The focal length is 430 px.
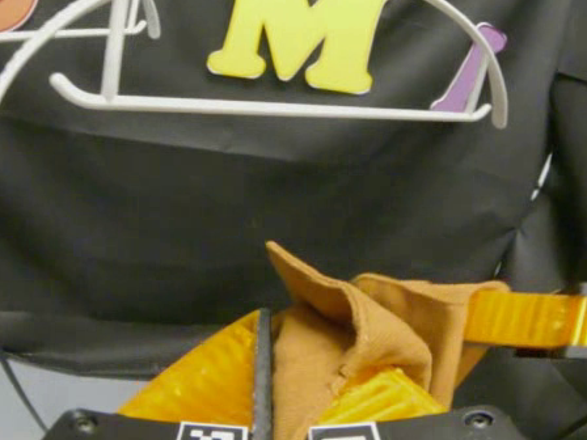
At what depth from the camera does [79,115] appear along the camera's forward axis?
68.7cm

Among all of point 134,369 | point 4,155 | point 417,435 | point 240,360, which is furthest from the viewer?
point 134,369

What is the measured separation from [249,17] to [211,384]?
70.9cm

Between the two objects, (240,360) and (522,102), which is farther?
(522,102)

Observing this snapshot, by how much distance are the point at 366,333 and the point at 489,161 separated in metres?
0.94

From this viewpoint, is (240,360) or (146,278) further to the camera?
(146,278)

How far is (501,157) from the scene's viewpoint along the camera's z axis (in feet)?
3.02

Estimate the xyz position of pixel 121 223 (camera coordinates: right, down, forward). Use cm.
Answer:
(-35.3, 2.1, 83.2)

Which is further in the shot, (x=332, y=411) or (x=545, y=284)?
(x=545, y=284)

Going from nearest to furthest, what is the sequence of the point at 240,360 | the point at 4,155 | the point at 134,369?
the point at 240,360 < the point at 4,155 < the point at 134,369

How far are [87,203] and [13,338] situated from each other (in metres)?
0.61

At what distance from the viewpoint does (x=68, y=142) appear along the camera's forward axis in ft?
2.33

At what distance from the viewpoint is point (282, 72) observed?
2.375ft

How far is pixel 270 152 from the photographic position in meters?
0.81

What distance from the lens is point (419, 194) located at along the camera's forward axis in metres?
0.93

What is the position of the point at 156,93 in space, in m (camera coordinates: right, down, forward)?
(-0.248, -0.248, 0.701)

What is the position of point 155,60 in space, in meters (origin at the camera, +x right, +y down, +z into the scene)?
(-0.246, -0.306, 0.667)

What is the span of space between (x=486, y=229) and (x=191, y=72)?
2.675 feet

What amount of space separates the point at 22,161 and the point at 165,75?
0.35 meters

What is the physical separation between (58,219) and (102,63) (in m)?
0.38

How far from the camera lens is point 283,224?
2.998 ft

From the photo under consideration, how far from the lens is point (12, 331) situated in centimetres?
96.4

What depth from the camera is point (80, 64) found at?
2.085ft
